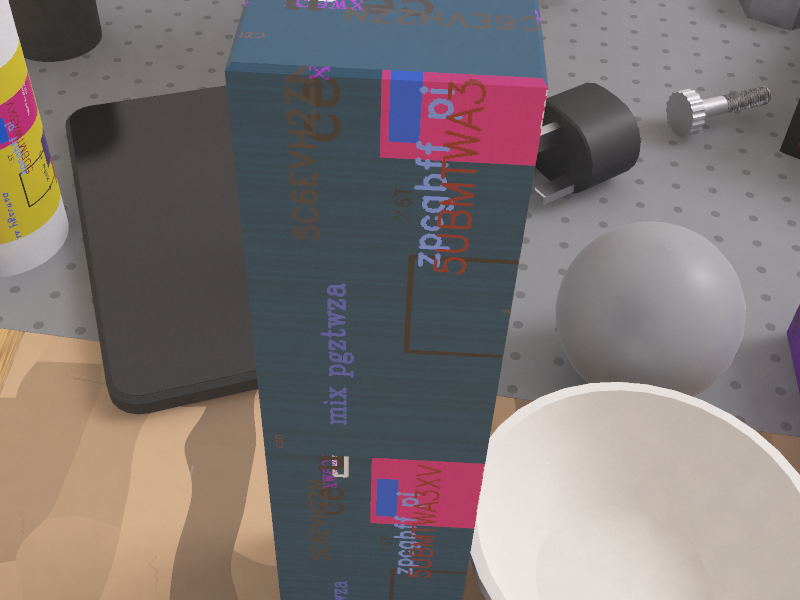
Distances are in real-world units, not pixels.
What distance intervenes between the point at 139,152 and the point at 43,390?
113 millimetres

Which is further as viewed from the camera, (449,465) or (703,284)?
(703,284)

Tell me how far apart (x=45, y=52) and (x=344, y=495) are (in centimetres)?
32.6

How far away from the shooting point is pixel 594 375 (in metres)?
0.296

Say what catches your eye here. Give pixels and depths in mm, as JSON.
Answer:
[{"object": "ball", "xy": [651, 309], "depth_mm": 279}, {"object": "phone", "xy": [164, 248], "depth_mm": 349}]

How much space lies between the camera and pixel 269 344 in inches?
6.13

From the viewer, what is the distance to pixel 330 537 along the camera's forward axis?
19.6 cm

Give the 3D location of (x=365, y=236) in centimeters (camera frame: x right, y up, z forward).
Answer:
(-0.5, 0.9, 13.9)

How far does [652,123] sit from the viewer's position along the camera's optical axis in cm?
42.6

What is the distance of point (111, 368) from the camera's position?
1.017 feet

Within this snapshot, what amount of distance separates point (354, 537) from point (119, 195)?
214 mm

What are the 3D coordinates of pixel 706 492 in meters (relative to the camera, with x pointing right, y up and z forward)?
(0.086, -0.054, 0.280)

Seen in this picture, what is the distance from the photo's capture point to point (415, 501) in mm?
186

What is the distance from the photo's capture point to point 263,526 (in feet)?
0.927

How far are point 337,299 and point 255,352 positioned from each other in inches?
0.73

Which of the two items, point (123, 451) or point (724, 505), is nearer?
point (724, 505)

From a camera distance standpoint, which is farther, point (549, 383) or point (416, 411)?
point (549, 383)

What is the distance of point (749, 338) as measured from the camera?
0.340m
